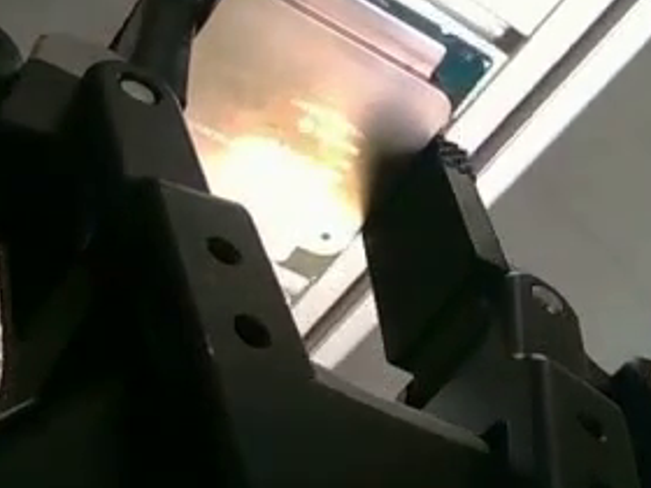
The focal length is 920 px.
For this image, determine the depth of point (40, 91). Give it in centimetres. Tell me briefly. The camera is 10.9 cm from point (40, 91).
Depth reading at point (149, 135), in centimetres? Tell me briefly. It's roughly 10.1 cm from the lens.
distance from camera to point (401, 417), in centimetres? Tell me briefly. It's 8.9 cm away.
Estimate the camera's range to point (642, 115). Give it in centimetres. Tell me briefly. Roughly 129.2 cm from the viewpoint.
